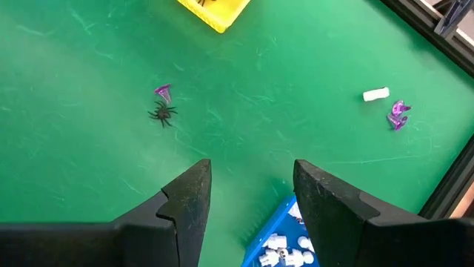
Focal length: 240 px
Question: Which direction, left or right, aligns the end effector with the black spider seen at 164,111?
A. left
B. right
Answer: A.

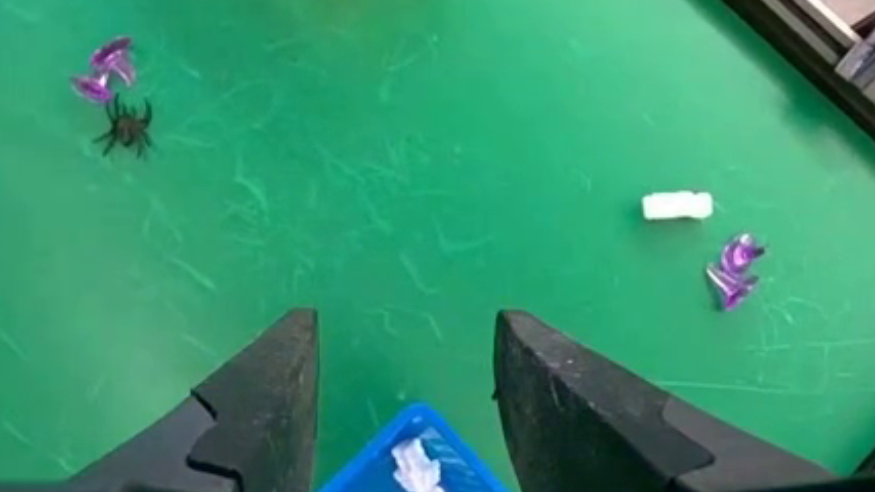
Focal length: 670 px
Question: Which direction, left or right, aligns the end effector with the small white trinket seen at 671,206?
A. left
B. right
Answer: B.

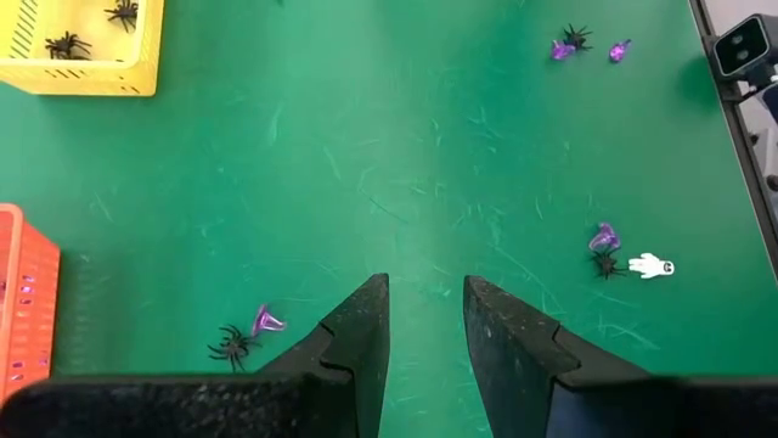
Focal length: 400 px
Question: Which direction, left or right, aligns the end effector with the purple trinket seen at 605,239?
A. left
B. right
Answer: B.

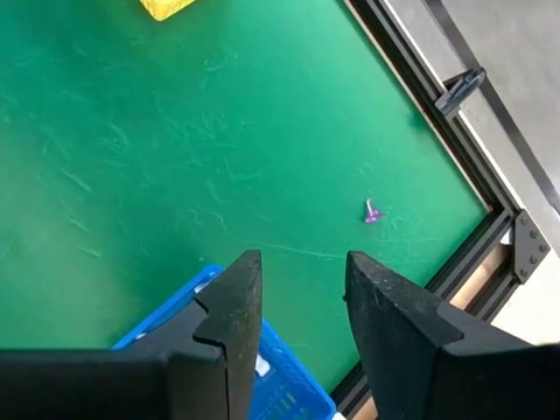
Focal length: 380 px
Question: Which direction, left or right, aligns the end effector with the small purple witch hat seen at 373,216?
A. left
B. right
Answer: B.

